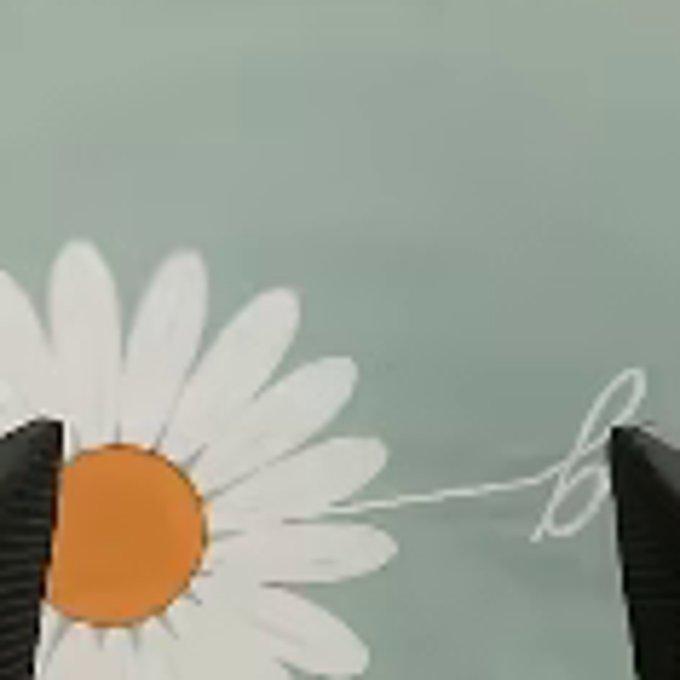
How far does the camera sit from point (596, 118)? I'd say 30.9 cm.
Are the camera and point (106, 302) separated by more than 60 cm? nope
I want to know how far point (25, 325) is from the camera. It's 28.2 cm away.
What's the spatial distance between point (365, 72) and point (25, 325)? About 8.8 cm apart.
